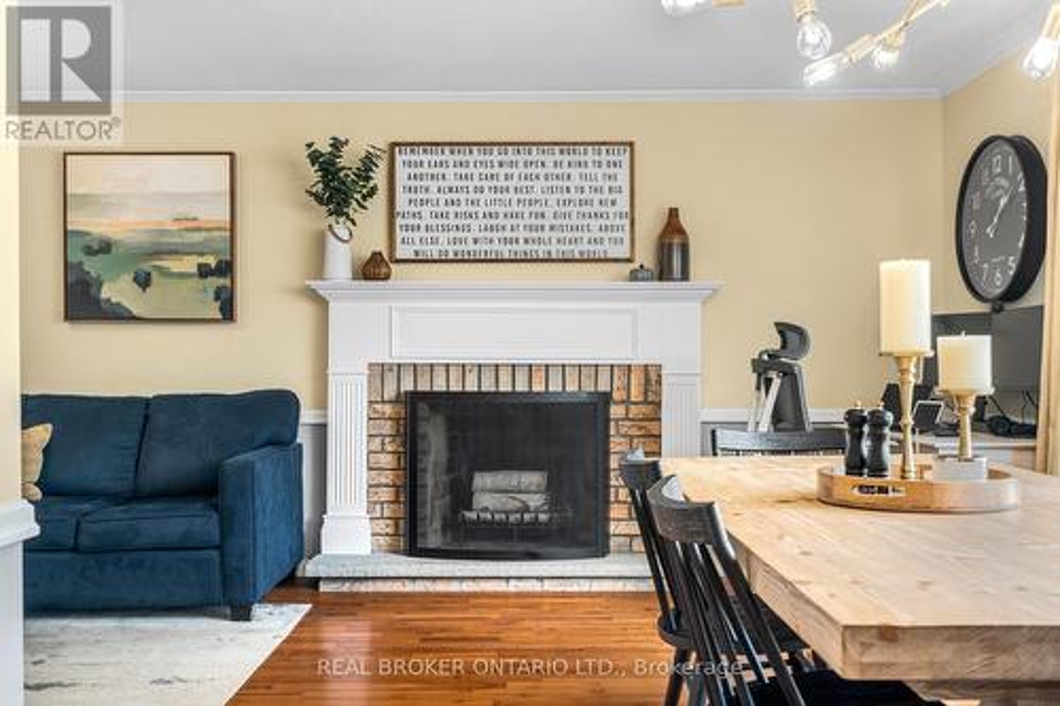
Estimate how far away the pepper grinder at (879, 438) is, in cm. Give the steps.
Edges: (880, 407), (878, 477)
True span: about 14.6 cm
Apparent span = sqrt((880 - 878)^2 + (477 - 407)^2) = 70 px
Focal length: about 940 px
Depth = focal length * true span / apparent span = 940 * 14.6 / 70 = 196.1 cm
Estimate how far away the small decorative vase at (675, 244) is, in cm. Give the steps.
Edges: (673, 206), (673, 281)
True span: about 35.5 cm
Apparent span = 281 - 206 = 75 px
Depth = focal length * true span / apparent span = 940 * 35.5 / 75 = 444.9 cm
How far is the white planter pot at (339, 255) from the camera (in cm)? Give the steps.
Edges: (337, 223), (337, 280)
True span: about 26.9 cm
Apparent span = 280 - 223 = 57 px
Depth = focal length * true span / apparent span = 940 * 26.9 / 57 = 443.6 cm
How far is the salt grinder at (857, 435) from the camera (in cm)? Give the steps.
Edges: (856, 405), (856, 475)
True span: about 14.9 cm
Apparent span = 475 - 405 = 70 px
Depth = focal length * true span / apparent span = 940 * 14.9 / 70 = 200.1 cm
